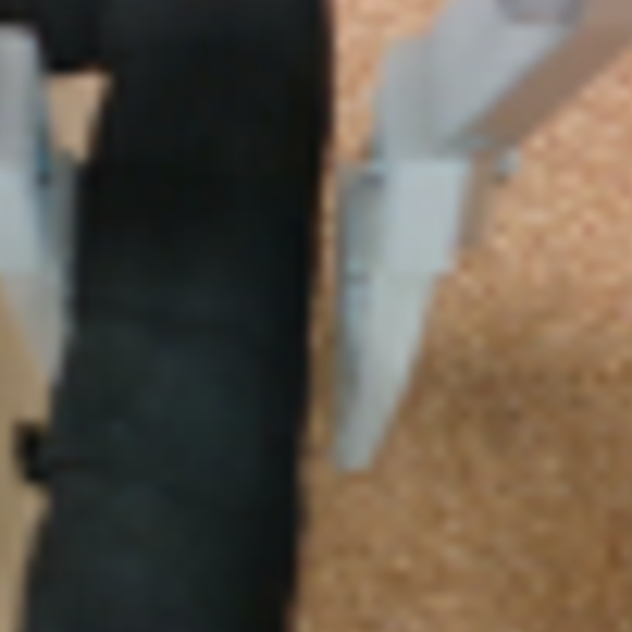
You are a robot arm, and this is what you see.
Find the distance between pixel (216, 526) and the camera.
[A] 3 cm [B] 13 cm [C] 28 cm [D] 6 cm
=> B
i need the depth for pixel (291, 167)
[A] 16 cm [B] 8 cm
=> A
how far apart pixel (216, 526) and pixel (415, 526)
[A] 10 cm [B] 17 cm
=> B
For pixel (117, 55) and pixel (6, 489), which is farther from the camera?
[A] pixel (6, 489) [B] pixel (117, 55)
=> A
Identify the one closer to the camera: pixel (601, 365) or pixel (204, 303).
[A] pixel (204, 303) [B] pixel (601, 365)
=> A
